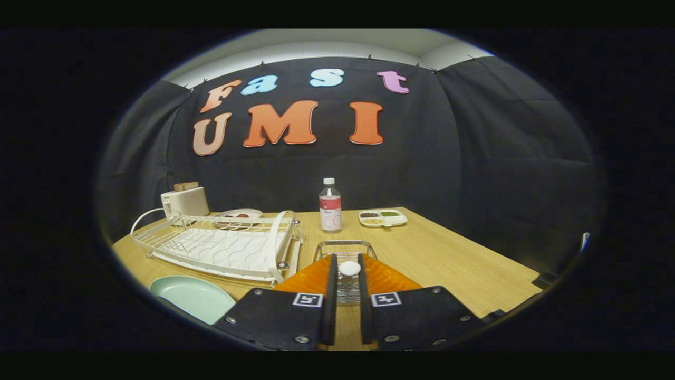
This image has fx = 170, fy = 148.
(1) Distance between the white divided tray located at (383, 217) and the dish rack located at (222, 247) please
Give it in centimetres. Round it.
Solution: 49
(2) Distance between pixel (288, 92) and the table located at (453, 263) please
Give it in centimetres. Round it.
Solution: 94
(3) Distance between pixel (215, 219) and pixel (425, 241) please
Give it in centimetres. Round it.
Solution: 57
